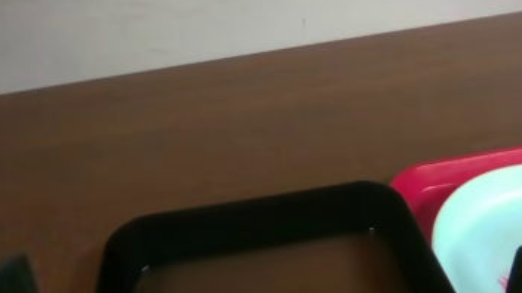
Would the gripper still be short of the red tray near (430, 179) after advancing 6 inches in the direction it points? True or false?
true
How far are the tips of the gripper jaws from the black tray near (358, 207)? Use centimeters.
23.9 centimeters
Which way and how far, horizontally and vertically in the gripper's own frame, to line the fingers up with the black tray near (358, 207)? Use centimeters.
right 5.6 centimeters and down 13.2 centimeters
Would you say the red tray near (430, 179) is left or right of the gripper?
right
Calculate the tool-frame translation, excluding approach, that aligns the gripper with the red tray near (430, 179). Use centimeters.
right 11.9 centimeters and down 14.1 centimeters
